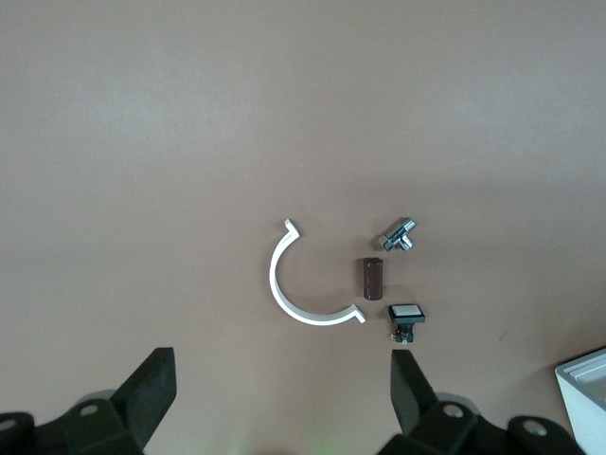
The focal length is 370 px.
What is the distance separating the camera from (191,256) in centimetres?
56.4

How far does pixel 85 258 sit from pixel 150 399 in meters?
0.517

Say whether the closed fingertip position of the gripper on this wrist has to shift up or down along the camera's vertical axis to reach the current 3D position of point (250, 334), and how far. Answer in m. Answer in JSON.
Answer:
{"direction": "down", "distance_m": 0.104}

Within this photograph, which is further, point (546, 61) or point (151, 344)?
point (151, 344)

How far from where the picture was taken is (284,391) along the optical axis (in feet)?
2.041

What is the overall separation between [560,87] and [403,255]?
330mm

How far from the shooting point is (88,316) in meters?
0.580

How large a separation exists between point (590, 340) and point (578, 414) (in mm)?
123

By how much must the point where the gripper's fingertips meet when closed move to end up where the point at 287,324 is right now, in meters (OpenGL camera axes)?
(-0.020, -0.088, -0.430)

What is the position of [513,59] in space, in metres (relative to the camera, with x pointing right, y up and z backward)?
(0.295, 0.244, -0.516)

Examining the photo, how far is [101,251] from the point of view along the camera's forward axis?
558 mm

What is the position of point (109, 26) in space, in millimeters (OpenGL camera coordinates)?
(-264, 276, -489)

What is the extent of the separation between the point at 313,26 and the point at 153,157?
29.1cm

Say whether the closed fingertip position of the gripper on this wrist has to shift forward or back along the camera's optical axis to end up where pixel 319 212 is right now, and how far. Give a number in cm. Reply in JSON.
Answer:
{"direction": "forward", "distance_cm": 39.1}

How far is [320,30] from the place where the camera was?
19.64 inches

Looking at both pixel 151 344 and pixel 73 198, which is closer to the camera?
pixel 73 198

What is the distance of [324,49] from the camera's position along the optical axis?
505mm

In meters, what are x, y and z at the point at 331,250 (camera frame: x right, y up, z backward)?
(0.040, -0.030, -0.569)

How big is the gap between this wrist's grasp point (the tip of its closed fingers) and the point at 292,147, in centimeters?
41.2

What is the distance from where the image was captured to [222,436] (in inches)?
25.15

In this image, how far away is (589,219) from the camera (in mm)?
573

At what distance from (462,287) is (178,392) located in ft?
1.651

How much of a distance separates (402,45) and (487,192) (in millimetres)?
249

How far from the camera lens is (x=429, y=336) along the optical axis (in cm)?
60.8
